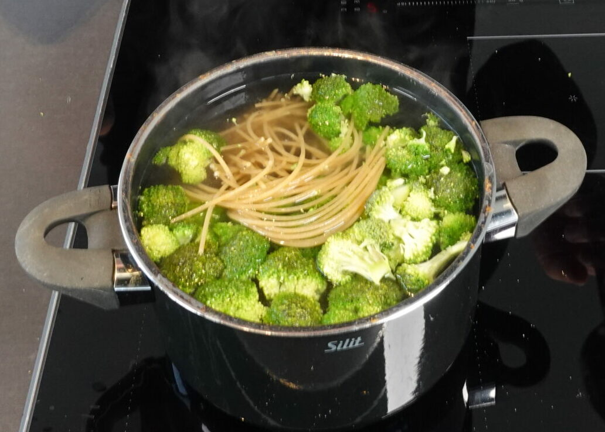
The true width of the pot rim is 205 mm.
